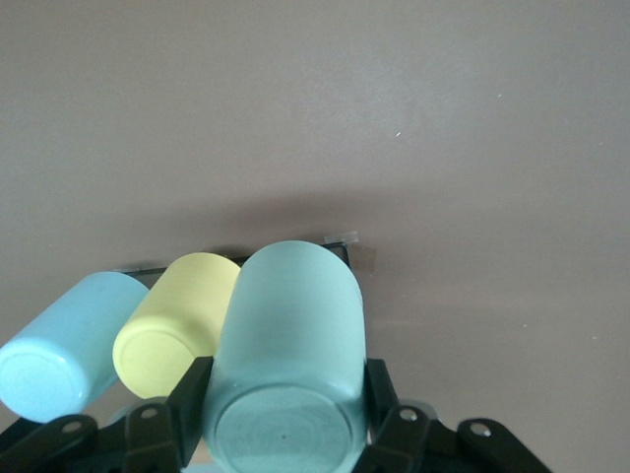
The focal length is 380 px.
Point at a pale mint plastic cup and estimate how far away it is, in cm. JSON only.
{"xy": [285, 406], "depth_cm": 11.8}
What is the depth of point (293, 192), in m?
0.347
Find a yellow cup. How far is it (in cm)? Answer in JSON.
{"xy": [173, 327], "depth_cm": 20.4}
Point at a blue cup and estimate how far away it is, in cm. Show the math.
Location: (55, 365)
Edges: (44, 311), (110, 386)
Apparent size = sqrt((110 - 44)^2 + (386 - 311)^2) = 100 px
Physical size ≈ 6.2 cm
Distance from the camera = focal length * physical size / apparent size = 380 * 6.2 / 100 = 23.6 cm
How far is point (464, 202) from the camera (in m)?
0.342
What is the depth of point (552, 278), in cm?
35.5
